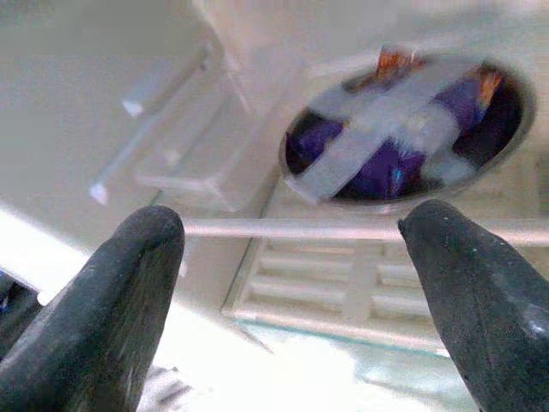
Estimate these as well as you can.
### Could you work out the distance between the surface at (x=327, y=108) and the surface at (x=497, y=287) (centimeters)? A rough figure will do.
22

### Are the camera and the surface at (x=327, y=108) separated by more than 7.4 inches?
yes

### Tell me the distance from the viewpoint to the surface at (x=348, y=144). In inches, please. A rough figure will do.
9

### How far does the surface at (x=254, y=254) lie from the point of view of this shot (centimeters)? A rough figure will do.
43

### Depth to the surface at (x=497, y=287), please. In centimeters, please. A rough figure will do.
6

